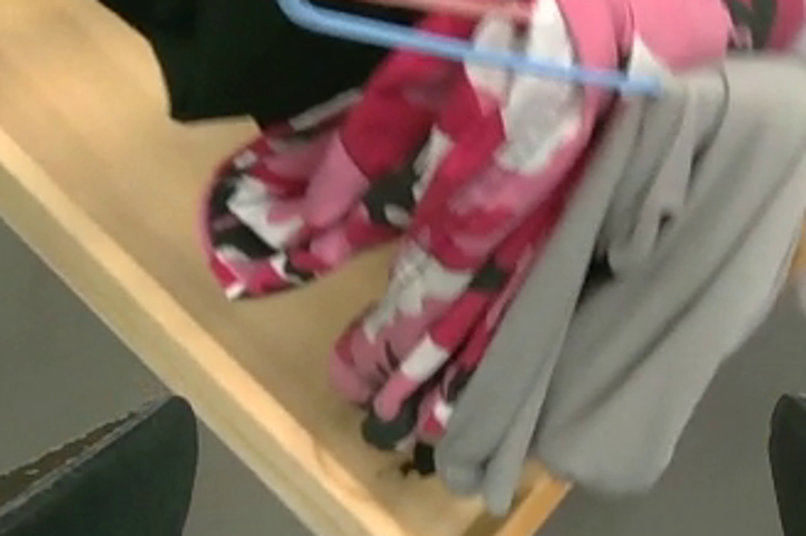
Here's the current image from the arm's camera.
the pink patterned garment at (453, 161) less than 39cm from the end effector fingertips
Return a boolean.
True
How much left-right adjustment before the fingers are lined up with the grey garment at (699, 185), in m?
Roughly 0.07m right for the grey garment at (699, 185).
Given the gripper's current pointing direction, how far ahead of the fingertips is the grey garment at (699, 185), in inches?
7in in the pointing direction.
